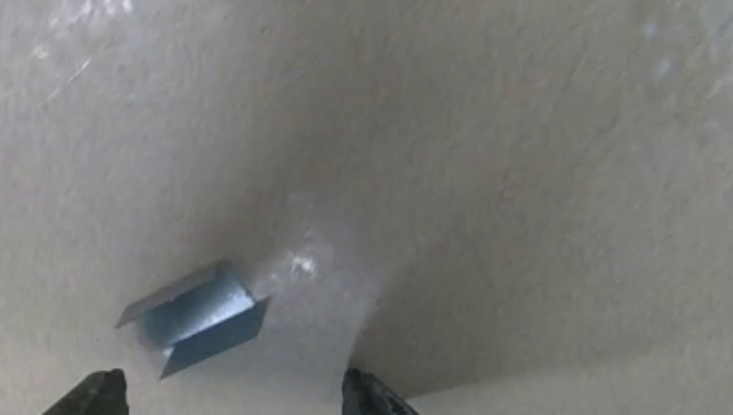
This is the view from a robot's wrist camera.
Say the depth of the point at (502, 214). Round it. 5 in.
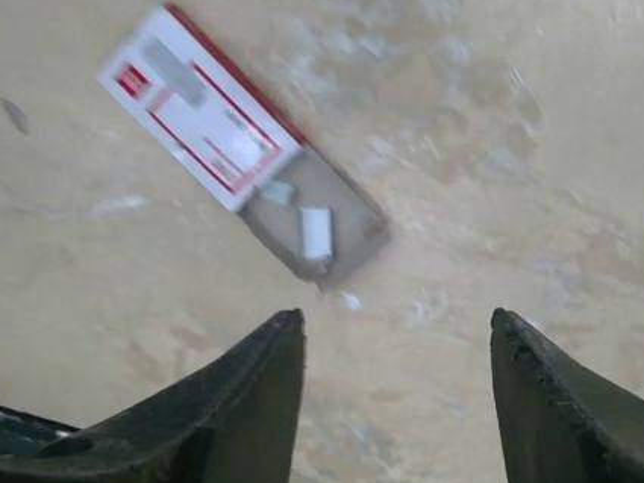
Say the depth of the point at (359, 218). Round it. 10 in.
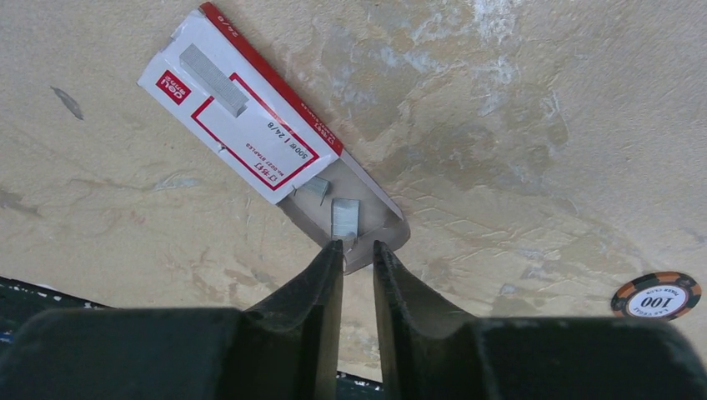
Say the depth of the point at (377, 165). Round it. 6 in.
